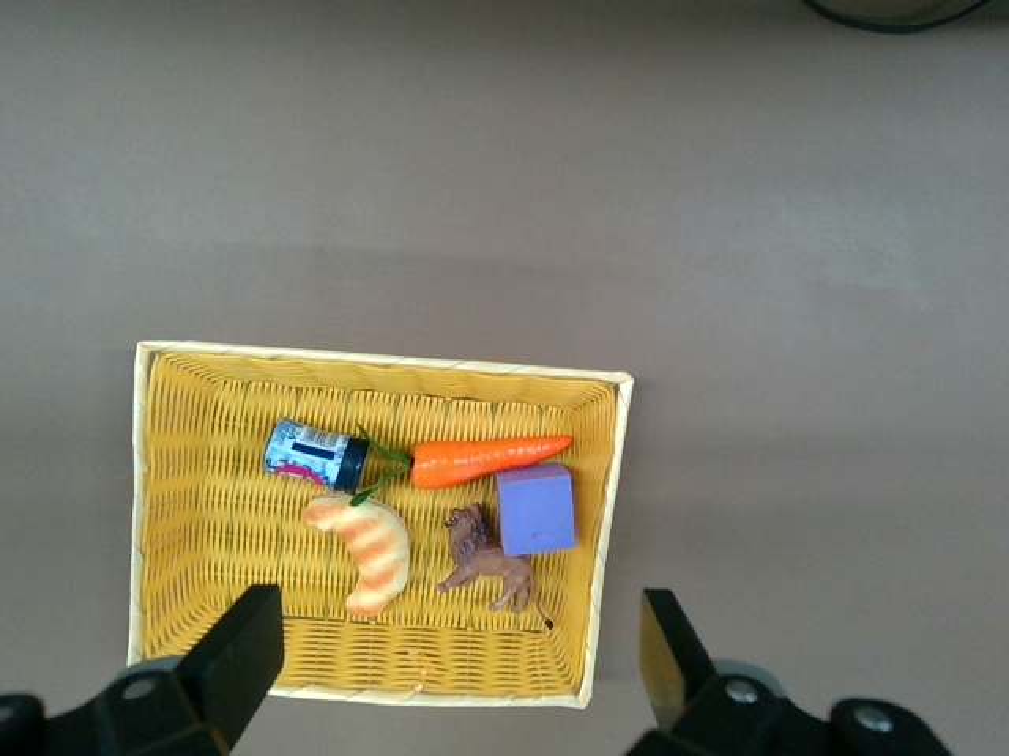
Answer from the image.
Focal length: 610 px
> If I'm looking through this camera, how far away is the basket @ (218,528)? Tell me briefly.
In this image, the depth of the basket @ (218,528) is roughly 546 millimetres.
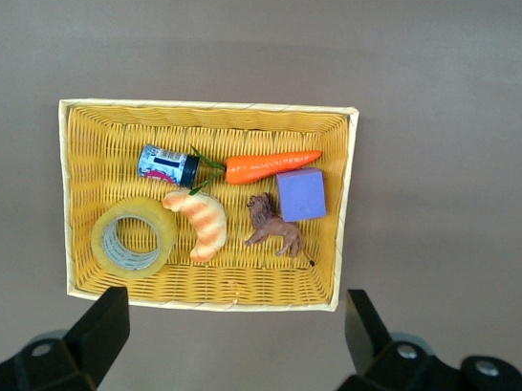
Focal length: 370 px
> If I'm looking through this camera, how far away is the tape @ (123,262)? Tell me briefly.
In this image, the depth of the tape @ (123,262) is roughly 541 millimetres.
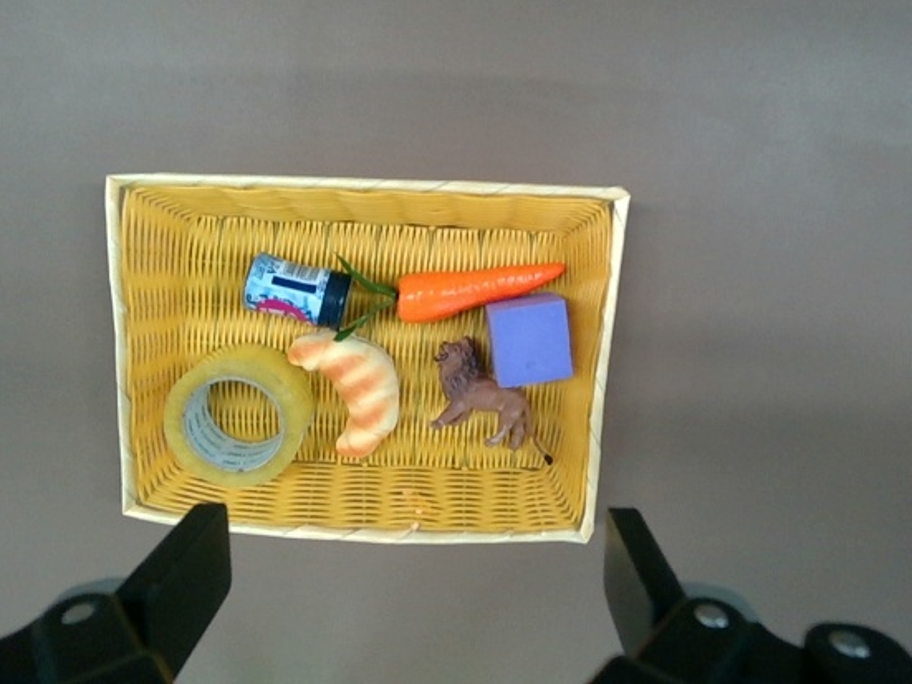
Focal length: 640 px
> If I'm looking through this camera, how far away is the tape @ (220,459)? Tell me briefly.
In this image, the depth of the tape @ (220,459) is roughly 536 millimetres.
